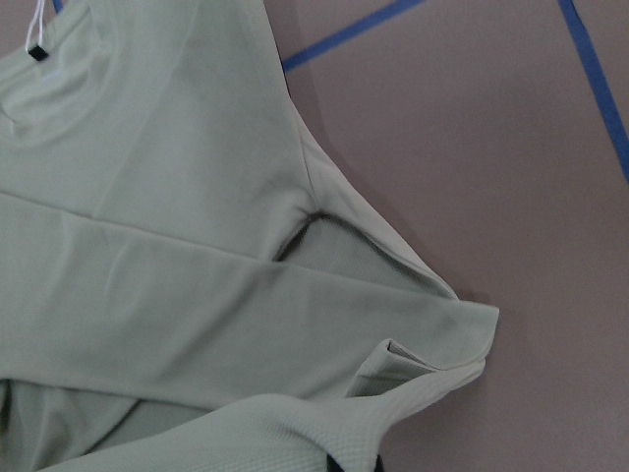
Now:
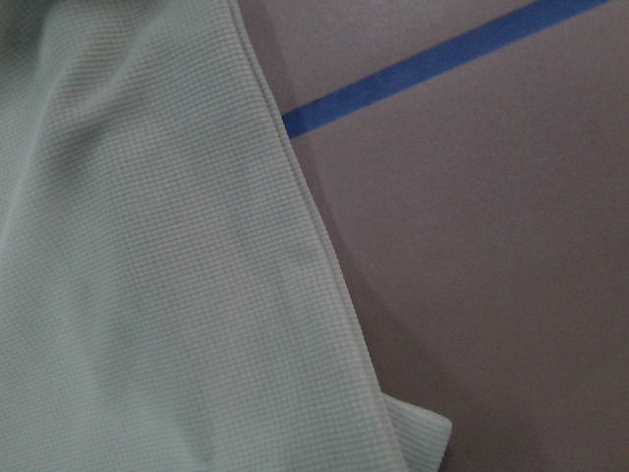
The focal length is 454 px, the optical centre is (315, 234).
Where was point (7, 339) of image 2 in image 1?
[215, 157]
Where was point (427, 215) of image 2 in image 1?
[422, 84]
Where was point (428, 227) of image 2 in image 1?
[423, 89]
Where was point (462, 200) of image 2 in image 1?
[439, 75]
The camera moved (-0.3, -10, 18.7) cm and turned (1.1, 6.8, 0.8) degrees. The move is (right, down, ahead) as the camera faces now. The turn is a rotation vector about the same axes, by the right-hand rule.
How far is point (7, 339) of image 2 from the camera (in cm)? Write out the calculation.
Match in image 1: (215, 157)
Lens distortion: small
Corrected for the turn = (215, 157) rotated by (-1.1, -6.8, -0.8) degrees = (156, 165)
Disparity in y = 165 − 339 = -174 px
Pixels from centre = 165 − 234 = -69 px
Depth = (focal length × move down − pixels from centre × move ahead) / disparity = (454 × (-10) − (-69) × 18.7) / (-174) = (-4540 − (-1290.3)) / (-174) = -3249.7 / (-174) = 18.7 cm
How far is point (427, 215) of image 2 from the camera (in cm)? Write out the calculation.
Match in image 1: (422, 84)
Lens distortion: small
Corrected for the turn = (422, 84) rotated by (-1.1, -6.8, -0.8) degrees = (364, 95)
Disparity in y = 95 − 215 = -120 px
Pixels from centre = 95 − 234 = -139 px
Depth = (focal length × move down − pixels from centre × move ahead) / disparity = (454 × (-10) − (-139) × 18.7) / (-120) = (-4540 − (-2599.3)) / (-120) = -1940.7 / (-120) = 16.2 cm
